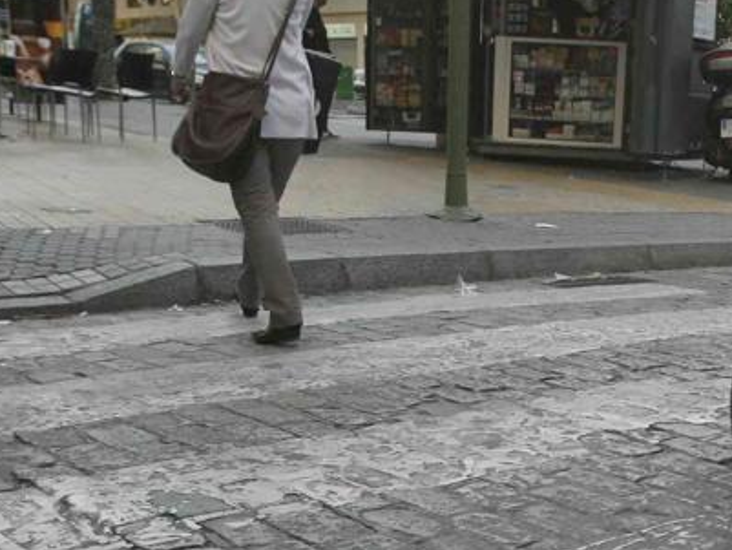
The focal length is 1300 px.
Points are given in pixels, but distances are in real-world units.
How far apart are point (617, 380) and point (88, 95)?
1100 cm

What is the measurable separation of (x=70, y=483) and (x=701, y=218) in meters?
7.46

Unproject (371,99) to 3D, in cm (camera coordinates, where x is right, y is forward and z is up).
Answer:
(12, 1584, 208)

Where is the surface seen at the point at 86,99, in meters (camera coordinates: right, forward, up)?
(-2.97, 15.31, 1.91)

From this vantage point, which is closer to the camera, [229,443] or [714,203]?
[229,443]

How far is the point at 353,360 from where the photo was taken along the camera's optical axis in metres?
5.47

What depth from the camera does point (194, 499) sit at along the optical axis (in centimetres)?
367

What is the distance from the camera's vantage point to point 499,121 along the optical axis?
14801 mm

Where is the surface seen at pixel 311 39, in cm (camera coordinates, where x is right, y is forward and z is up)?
(-51, 1393, 243)

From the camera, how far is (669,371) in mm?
5222

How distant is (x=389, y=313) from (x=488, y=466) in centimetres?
274

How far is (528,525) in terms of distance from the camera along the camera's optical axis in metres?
3.38

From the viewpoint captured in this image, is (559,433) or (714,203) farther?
(714,203)

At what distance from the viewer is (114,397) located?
4837mm

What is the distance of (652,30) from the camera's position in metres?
13.7

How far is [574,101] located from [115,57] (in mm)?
8631

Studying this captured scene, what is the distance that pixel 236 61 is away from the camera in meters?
5.82

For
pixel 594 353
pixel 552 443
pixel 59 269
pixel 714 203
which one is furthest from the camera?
pixel 714 203

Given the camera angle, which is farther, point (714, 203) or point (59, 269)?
point (714, 203)

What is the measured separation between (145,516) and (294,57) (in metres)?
2.97

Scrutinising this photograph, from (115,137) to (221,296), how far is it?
921 centimetres

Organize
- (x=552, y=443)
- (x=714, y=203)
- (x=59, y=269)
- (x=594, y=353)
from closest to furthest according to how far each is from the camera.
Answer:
(x=552, y=443)
(x=594, y=353)
(x=59, y=269)
(x=714, y=203)

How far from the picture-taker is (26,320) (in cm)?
633
